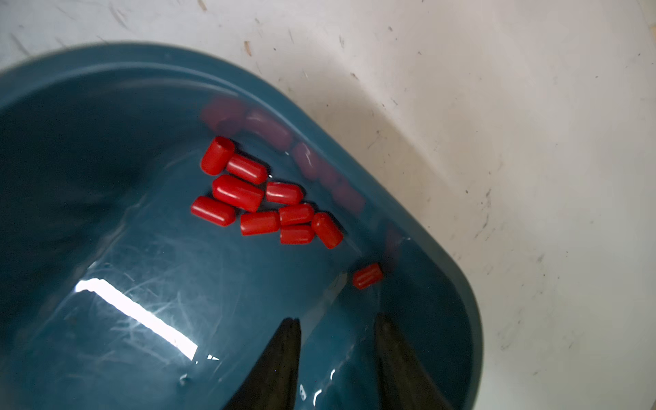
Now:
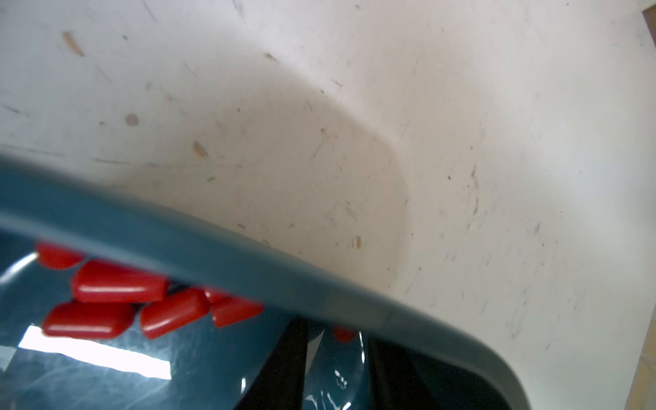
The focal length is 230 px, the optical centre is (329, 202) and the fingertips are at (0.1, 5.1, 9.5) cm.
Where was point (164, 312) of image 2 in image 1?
[253, 220]
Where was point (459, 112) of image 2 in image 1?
[484, 142]
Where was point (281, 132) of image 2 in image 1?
[350, 126]
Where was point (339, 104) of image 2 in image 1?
[392, 116]
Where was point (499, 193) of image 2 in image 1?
[508, 217]
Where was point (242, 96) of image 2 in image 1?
[331, 97]
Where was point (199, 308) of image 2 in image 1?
[274, 225]
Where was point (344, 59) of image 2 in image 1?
[402, 87]
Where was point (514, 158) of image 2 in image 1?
[526, 191]
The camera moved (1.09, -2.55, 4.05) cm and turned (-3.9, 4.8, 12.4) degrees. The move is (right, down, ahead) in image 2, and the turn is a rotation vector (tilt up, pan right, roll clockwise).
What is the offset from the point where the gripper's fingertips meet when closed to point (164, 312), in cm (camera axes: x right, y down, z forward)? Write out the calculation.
In image 1: (253, 220)
Lens distortion: small
Without the rotation = (253, 220) rotated by (3.9, -4.8, -12.4) degrees = (236, 223)
Parallax in y = 223 − 312 = -89 px
Pixels from centre = 223 − 202 = 21 px
Depth = (focal length × move down − pixels from centre × move ahead) ÷ parallax = (230 × (-2.55) − 21 × 4.05) ÷ (-89) = (-586.5 − 85.05) ÷ (-89) = -671.55 ÷ (-89) = 7.5 cm
Right of the camera ≈ -5.4 cm
Down from the camera ≈ 3.4 cm
From the fingertips = (right, down, depth) − fingertips = (-5.4, 3.4, 7.5) − (0.1, 5.1, 9.5) = (-5.5, -1.7, -2.0) cm
Would the fingertips close on that exact spot? no
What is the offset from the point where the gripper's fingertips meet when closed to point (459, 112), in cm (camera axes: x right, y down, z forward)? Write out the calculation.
In image 1: (484, 142)
Lens distortion: small
Without the rotation = (484, 142) rotated by (3.9, -4.8, -12.4) degrees = (444, 99)
Parallax in x = 444 − 459 = -15 px
Pixels from centre = 444 − 329 = 115 px
Depth = (focal length × move right − pixels from centre × move ahead) ÷ parallax = (230 × 1.09 − 115 × 4.05) ÷ (-15) = (250.7 − 465.75) ÷ (-15) = -215.05 ÷ (-15) = 14.3 cm
Right of the camera ≈ 8.0 cm
Down from the camera ≈ -5.2 cm
From the fingertips = (right, down, depth) − fingertips = (8.0, -5.2, 14.3) − (0.1, 5.1, 9.5) = (7.9, -10.3, 4.8) cm
Would the fingertips close on that exact spot? no
